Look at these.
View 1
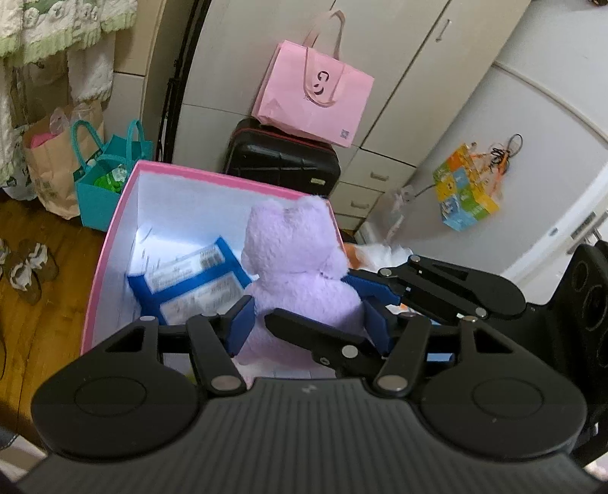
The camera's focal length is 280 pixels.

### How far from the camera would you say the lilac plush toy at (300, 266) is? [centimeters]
14.8 cm

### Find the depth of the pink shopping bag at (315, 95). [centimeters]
78.7 cm

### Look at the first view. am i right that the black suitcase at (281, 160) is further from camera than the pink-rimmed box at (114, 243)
yes

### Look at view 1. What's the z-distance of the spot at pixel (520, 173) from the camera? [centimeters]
76.1 cm

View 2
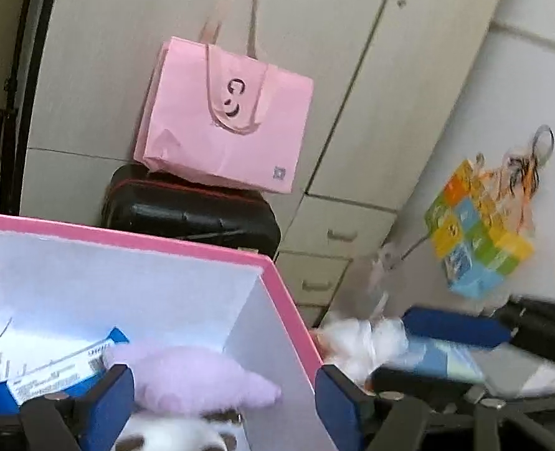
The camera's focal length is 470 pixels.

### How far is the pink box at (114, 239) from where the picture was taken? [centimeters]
30.2 cm

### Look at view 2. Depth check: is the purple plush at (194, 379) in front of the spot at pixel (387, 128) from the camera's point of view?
yes

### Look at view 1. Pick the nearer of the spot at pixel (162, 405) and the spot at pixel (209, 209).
the spot at pixel (162, 405)

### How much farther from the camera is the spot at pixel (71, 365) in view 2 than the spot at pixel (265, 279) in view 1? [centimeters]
14.0 cm

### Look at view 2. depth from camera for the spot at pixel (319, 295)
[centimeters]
148.8 cm

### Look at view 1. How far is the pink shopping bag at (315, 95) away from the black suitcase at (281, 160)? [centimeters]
22.6 cm

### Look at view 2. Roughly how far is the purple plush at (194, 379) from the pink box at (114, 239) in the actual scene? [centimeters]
11.3 cm

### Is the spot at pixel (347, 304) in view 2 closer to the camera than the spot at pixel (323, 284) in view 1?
no

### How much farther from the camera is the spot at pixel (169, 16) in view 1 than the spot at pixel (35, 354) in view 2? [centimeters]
37.6 cm

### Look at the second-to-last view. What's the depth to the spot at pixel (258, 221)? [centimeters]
14.8 cm

